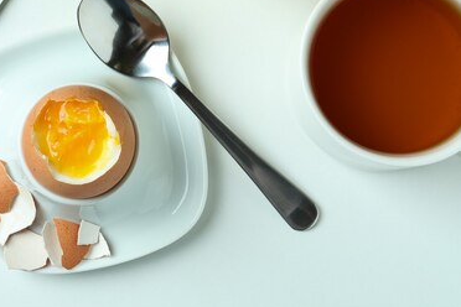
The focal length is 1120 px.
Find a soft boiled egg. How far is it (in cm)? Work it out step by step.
Position in the image: (78, 141)
Endpoints: (22, 130), (134, 154)
Span in the image = √((134 − 22)² + (154 − 130)²) = 115 px
Real span ≈ 4.5 cm
Depth = focal length × real span / span in the image = 1120 × 4.5 / 115 = 43.8 cm
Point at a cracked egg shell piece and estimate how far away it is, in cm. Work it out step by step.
Position in the image: (17, 216)
Endpoints: (0, 244), (31, 193)
Span in the image = √((31 − 0)² + (244 − 193)²) = 60 px
Real span ≈ 2.4 cm
Depth = focal length × real span / span in the image = 1120 × 2.4 / 60 = 44.8 cm
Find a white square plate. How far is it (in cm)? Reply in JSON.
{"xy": [155, 164], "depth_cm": 46.1}
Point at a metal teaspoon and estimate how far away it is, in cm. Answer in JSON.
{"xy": [150, 60], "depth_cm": 45.5}
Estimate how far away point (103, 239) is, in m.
0.456
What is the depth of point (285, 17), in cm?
46.7
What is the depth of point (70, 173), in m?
0.444
